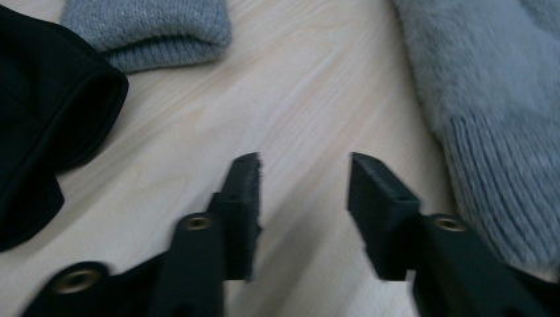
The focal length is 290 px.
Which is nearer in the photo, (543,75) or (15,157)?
(15,157)

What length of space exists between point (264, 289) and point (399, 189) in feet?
0.228

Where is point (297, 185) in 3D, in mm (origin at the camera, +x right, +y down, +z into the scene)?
(9, 13, 135)

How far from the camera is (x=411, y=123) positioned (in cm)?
15.5

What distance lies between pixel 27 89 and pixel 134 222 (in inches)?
2.72

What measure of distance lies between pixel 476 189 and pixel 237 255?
0.094 m

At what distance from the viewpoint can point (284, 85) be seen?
16.1 centimetres

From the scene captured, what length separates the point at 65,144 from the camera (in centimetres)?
12.2

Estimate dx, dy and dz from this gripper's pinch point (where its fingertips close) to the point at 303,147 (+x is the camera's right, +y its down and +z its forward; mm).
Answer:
(2, -12, 32)

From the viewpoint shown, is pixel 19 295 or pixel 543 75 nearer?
pixel 19 295

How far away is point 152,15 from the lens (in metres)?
0.132

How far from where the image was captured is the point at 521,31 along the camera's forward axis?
0.464ft

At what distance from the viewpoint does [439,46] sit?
0.141 m

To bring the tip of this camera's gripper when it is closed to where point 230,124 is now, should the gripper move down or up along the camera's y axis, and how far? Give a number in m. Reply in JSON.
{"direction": "up", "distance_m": 0.024}

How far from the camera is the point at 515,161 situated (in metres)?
0.105

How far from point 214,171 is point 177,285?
88 mm

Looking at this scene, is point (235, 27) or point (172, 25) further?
point (235, 27)

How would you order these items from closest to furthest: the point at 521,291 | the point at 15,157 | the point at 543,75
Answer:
1. the point at 521,291
2. the point at 15,157
3. the point at 543,75

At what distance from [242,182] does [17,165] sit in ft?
0.293

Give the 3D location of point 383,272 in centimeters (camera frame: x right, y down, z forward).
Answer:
(2.9, 3.1, 7.7)

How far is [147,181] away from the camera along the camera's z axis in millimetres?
131

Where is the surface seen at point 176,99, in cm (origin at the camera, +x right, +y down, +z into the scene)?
(-5.4, -3.1, 15.2)

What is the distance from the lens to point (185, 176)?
0.436 ft

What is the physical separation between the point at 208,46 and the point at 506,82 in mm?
141

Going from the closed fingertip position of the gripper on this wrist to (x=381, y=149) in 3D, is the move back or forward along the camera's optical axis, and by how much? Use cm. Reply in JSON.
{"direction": "forward", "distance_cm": 3.4}

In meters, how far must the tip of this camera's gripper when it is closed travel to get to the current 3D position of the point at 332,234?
0.033

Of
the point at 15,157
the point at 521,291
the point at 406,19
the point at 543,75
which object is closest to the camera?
the point at 521,291
